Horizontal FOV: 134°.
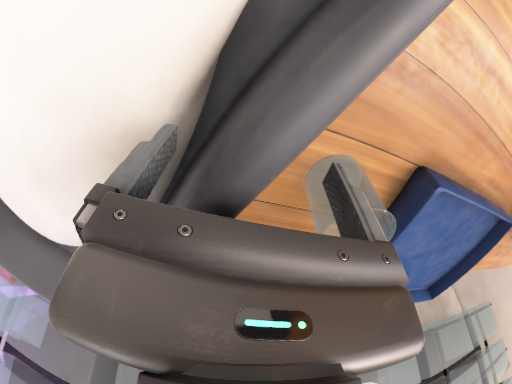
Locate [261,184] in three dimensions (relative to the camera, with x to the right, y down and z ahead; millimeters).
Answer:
(2, -3, 86)

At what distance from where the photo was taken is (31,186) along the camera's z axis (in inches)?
8.54

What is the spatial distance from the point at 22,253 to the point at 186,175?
0.534 m

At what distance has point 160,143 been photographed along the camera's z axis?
0.114m

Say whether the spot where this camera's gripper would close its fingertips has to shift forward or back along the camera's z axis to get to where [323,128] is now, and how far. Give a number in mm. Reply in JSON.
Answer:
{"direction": "back", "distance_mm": 77}

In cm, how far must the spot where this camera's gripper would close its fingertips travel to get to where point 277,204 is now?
18.0

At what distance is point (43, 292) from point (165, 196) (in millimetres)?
439

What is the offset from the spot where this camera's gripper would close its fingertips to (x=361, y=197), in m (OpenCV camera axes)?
(0.065, 0.029, -0.027)

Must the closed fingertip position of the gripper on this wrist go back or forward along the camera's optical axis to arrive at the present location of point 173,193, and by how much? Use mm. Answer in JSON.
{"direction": "forward", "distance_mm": 130}

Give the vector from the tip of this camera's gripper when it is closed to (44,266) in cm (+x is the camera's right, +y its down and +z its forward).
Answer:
(-52.3, 21.0, 18.9)

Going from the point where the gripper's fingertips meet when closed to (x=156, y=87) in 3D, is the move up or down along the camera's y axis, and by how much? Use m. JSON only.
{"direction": "up", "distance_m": 0.054}

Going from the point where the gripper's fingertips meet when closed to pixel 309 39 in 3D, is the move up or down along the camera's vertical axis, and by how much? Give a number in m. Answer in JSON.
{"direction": "up", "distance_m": 0.055}

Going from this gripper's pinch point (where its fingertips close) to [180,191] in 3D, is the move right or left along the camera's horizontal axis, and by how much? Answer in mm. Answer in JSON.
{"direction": "left", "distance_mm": 75}

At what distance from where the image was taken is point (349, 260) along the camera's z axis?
2.58 inches

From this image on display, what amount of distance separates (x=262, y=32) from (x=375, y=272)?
204mm

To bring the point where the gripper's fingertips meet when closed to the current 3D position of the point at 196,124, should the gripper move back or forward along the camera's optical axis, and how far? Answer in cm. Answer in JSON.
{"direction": "forward", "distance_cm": 7.4}

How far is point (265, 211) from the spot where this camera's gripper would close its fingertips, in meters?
0.190

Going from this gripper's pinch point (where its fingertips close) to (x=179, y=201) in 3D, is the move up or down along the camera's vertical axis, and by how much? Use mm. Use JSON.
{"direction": "down", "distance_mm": 34}

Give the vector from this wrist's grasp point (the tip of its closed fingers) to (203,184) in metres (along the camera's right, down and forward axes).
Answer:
(-0.028, 0.022, -0.033)

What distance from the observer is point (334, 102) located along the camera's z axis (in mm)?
64
